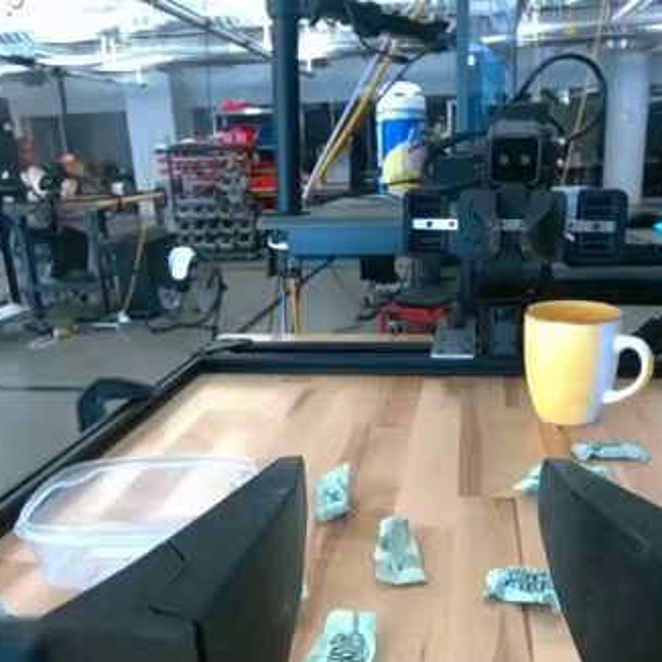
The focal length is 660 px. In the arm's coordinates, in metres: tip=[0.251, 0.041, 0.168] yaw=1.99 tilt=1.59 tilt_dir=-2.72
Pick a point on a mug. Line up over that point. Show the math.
Mug: pixel (573, 338)
Going straight down, the gripper lands: below the image
Error right in the image ≈ 0.132 m
Error up in the image ≈ 0.354 m
Image right, in the arm's axes = (cos(yaw), sin(yaw)) = (cos(1.99), sin(1.99)) = (-0.407, 0.913)
Image up, in the arm's axes = (-sin(yaw), cos(yaw)) = (-0.913, -0.407)
Move = error right × image right + error up × image up = 0.132 × (-0.407, 0.913) + 0.354 × (-0.913, -0.407) = (-0.377, -0.024) m
Goal = tip + move = (0.251, 0.041) + (-0.377, -0.024) = (-0.126, 0.017) m
Distance to move = √((-0.377)² + (-0.024)²) = 0.378 m
Lined up already (within 0.02 m)? 0.378 ≥ 0.02, so no
